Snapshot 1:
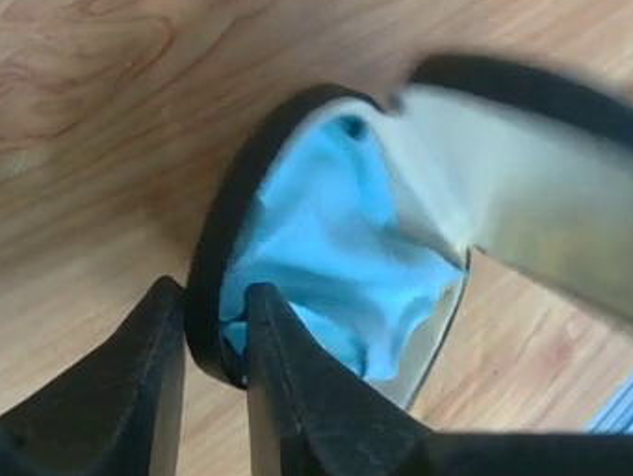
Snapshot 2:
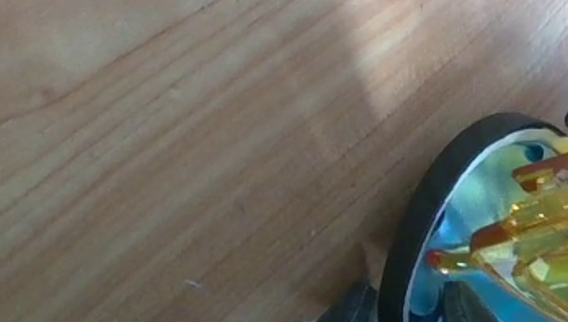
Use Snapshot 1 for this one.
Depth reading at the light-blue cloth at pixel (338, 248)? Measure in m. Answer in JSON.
{"answer_m": 0.165}
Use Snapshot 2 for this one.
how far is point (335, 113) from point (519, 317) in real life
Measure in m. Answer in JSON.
{"answer_m": 0.062}
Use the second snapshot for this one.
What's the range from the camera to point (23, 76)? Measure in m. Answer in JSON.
{"answer_m": 0.096}
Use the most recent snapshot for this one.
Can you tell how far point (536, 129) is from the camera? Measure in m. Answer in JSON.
{"answer_m": 0.135}
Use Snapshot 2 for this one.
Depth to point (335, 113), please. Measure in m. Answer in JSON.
{"answer_m": 0.127}
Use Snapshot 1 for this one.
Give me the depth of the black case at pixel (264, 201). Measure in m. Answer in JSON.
{"answer_m": 0.148}
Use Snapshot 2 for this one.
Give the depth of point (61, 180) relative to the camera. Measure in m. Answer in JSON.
{"answer_m": 0.105}
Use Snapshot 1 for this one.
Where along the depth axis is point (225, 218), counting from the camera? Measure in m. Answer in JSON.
{"answer_m": 0.144}
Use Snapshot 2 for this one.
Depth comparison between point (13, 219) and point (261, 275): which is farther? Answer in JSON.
{"answer": "point (261, 275)"}
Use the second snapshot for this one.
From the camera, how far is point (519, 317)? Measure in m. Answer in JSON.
{"answer_m": 0.145}
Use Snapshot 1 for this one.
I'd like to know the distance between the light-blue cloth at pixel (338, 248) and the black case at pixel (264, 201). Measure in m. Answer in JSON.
{"answer_m": 0.024}
